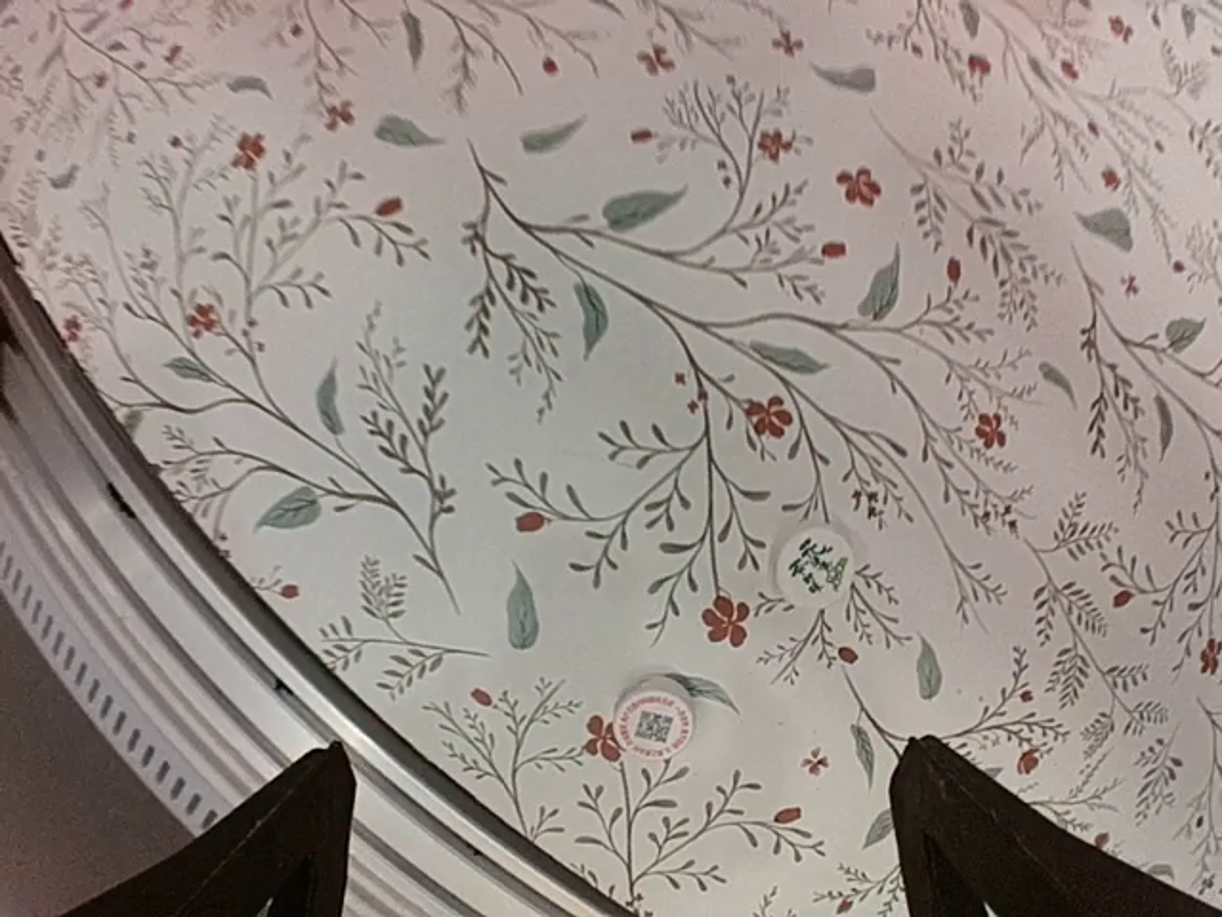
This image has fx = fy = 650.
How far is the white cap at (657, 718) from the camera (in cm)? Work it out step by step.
True size ≈ 2.9 cm
Opposite edges: (615, 718), (694, 718)
Size in the image = 694 - 615 = 79 px
Depth = focal length × true size / size in the image = 650 × 2.9 / 79 = 23.9 cm
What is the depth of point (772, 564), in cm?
22.1
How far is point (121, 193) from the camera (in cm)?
23.7
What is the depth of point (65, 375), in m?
0.24
